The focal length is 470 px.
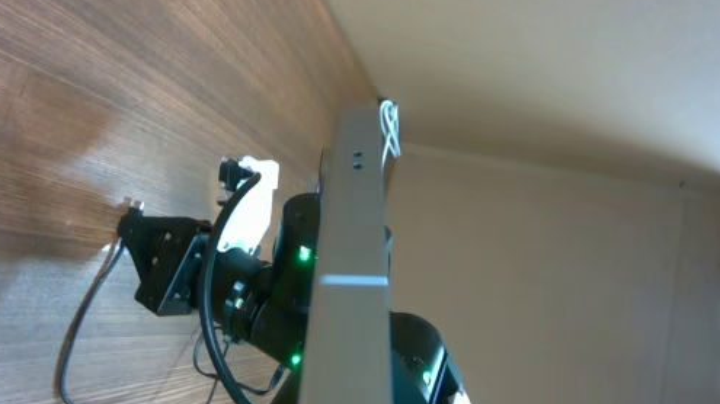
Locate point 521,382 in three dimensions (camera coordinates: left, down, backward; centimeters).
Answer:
(-35.0, 39.3, -101.6)

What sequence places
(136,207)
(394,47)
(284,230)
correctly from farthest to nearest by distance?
(394,47) → (136,207) → (284,230)

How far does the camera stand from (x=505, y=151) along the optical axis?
108.1 cm

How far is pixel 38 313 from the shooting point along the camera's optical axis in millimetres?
336

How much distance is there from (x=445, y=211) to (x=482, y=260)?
14.3 centimetres

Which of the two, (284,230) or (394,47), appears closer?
(284,230)

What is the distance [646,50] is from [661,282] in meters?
0.592

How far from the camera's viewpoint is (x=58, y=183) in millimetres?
332

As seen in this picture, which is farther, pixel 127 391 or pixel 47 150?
pixel 127 391

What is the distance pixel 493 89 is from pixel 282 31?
397 mm

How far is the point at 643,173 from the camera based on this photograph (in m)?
1.009

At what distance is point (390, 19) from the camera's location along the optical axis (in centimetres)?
67.8

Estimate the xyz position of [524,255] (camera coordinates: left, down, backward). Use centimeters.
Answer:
(-37.0, 12.0, -106.5)

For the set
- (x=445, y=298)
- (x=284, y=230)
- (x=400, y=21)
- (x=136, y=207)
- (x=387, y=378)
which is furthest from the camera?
(x=445, y=298)

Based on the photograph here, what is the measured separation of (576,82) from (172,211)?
24.00 inches

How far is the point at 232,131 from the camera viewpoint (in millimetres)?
517

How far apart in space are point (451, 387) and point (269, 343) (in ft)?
0.420

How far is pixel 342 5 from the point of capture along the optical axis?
2.195ft

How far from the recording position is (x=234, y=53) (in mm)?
493

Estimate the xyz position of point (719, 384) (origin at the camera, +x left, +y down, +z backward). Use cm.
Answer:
(-71.7, 36.4, -93.3)

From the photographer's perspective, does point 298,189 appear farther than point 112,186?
Yes

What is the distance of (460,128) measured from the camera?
101.5cm

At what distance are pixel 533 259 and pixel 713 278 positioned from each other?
1.159ft
